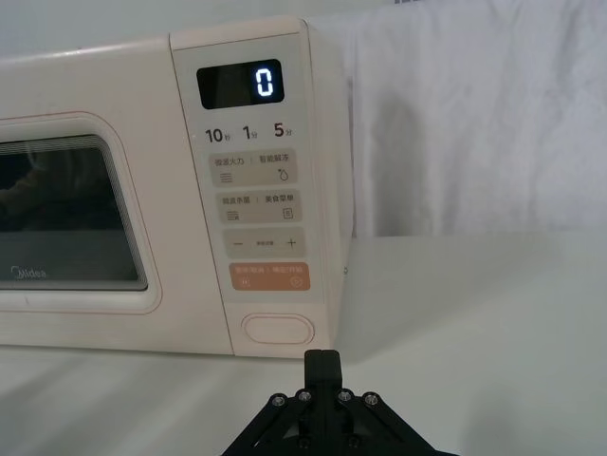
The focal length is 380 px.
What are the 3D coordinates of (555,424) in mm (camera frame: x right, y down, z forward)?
(162, 124, 238)

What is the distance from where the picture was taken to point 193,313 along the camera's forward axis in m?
0.298

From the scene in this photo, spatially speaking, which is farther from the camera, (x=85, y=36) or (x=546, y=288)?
(x=85, y=36)

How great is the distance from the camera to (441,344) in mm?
316

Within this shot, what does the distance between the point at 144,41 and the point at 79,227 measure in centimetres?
15.4

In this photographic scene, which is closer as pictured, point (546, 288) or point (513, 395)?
point (513, 395)

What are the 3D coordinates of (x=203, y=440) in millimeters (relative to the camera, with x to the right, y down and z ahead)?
(-67, 142, 250)

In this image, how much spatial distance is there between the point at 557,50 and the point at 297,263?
1.558 feet

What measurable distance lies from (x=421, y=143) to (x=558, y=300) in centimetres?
28.5

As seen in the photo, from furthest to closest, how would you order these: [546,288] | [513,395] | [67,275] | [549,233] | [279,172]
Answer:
[549,233]
[546,288]
[67,275]
[513,395]
[279,172]

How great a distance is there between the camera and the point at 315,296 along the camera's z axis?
0.893ft

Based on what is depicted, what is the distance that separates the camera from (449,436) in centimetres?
23.7

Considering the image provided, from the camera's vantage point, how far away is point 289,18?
211 mm

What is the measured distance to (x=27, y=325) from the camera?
1.105 ft

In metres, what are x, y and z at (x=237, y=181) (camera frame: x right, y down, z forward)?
(-0.043, -0.032, 0.246)

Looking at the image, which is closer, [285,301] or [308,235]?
[308,235]

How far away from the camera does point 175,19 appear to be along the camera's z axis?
63.8 cm

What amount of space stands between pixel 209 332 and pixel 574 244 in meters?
0.444

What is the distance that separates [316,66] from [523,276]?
32.2 cm

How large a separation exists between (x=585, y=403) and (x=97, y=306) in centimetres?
37.4

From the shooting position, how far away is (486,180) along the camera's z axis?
553mm

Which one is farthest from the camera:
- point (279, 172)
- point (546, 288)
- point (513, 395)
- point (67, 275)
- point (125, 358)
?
point (546, 288)

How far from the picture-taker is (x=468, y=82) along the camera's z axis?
513mm
